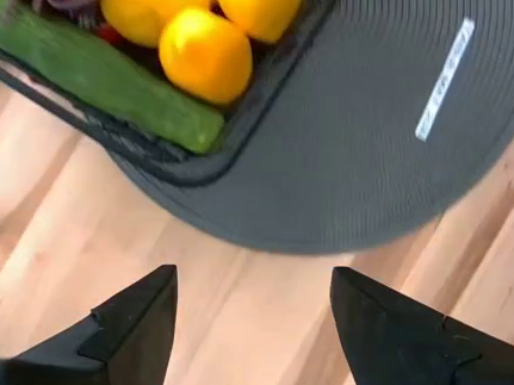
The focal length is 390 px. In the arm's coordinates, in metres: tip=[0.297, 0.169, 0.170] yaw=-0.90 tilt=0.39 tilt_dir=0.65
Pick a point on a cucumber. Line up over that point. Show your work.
Cucumber: at (74, 59)
Going straight down, the gripper lands at: (239, 252)
Error right in the image ≈ -0.097 m
Error up in the image ≈ 0.115 m
Image right, in the arm's axes = (cos(yaw), sin(yaw)) = (cos(-0.90), sin(-0.90)) = (0.622, -0.783)
Image up, in the arm's axes = (-sin(yaw), cos(yaw)) = (0.783, 0.622)
Move = error right * image right + error up * image up = -0.097 * (0.622, -0.783) + 0.115 * (0.783, 0.622) = (0.030, 0.147) m
Target = tip + move = (0.297, 0.169) + (0.030, 0.147) = (0.327, 0.316) m
Length of the move = sqrt(0.030^2 + 0.147^2) = 0.150 m
Lined up already (within 0.02 m)? 0.150 >= 0.02, so no
